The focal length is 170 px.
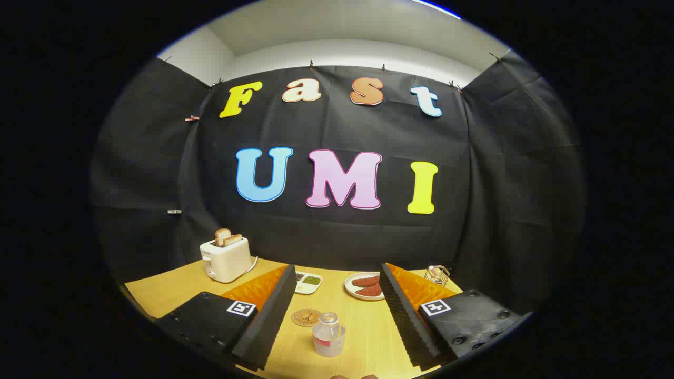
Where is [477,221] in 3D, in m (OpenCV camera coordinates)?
(0.731, 0.152, 0.704)

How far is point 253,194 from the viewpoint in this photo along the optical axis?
0.797 meters

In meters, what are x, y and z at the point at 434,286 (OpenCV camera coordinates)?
(0.063, 0.070, 0.089)

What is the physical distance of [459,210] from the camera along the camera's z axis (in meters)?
0.776

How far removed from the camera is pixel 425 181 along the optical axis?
777 millimetres

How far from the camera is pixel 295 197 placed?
31.02 inches

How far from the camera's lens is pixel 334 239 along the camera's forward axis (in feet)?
2.566

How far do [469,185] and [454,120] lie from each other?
45.2 centimetres

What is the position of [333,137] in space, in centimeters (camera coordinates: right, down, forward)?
(-3.6, -32.8, 78.5)

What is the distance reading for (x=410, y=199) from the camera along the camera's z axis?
77.9 centimetres

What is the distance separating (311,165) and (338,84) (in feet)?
1.882

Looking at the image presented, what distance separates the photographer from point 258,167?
79.8 centimetres

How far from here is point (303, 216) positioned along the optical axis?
786 mm

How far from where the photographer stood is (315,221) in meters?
0.784

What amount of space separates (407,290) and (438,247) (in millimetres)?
867

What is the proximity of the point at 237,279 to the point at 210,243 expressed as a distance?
0.193 meters

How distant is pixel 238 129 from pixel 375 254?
109.0 centimetres

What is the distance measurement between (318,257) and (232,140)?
885mm
